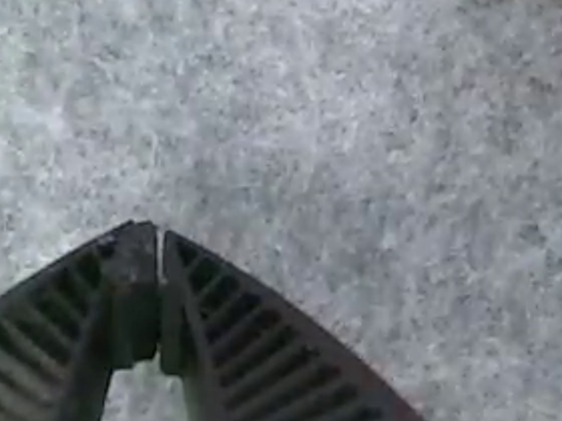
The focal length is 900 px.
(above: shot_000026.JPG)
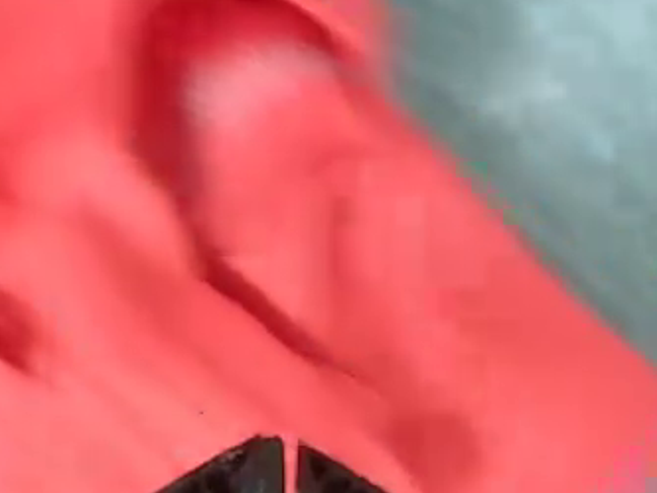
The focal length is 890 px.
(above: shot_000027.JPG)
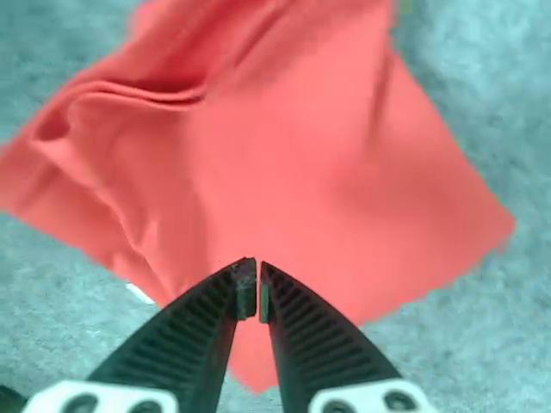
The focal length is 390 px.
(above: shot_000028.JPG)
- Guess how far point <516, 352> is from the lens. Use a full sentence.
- The depth of point <516, 352> is 23.0 centimetres.
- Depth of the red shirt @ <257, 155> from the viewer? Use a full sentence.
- The red shirt @ <257, 155> has a depth from the camera of 17.7 centimetres.
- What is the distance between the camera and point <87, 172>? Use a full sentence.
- Looking through the camera, point <87, 172> is about 17.5 centimetres away.
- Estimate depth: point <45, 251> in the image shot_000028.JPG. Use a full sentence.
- The distance from the camera to point <45, 251> in the image shot_000028.JPG is 20.5 centimetres.
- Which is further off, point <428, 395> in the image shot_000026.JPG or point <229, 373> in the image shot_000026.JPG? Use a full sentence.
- Looking at point <428, 395> in the image shot_000026.JPG and point <229, 373> in the image shot_000026.JPG, the one further back is point <428, 395> in the image shot_000026.JPG.
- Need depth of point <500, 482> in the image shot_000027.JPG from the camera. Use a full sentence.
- Point <500, 482> in the image shot_000027.JPG sits 19.4 centimetres from the camera.
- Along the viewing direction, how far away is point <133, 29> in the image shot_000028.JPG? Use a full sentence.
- Relative to the camera, point <133, 29> in the image shot_000028.JPG sits at a depth of 15.1 centimetres.
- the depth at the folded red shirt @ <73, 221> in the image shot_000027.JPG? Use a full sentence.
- Relative to the camera, the folded red shirt @ <73, 221> in the image shot_000027.JPG sits at a depth of 17.3 centimetres.
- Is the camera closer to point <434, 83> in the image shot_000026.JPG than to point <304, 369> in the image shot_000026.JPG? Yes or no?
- No
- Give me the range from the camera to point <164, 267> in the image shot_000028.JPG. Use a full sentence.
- Point <164, 267> in the image shot_000028.JPG has a depth from the camera of 20.4 centimetres.
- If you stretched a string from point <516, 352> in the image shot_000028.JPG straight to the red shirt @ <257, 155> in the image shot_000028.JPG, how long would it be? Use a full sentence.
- The straight-line distance between point <516, 352> in the image shot_000028.JPG and the red shirt @ <257, 155> in the image shot_000028.JPG is 19.3 centimetres.
